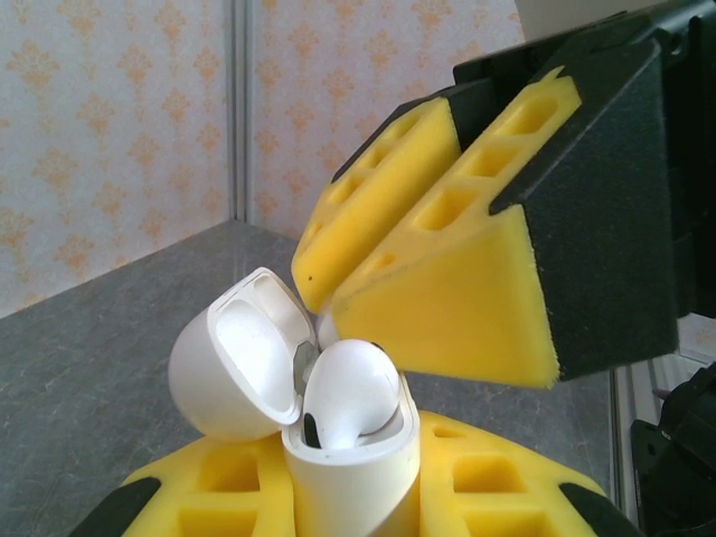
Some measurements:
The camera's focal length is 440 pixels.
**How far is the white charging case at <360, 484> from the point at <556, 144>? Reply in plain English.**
Close to 5.7 cm.

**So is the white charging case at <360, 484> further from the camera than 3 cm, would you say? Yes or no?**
Yes

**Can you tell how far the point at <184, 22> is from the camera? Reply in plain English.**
Looks like 68.5 cm.

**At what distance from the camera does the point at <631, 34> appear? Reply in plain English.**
It's roughly 7.6 cm from the lens.

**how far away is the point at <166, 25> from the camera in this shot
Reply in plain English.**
Maybe 65.9 cm.

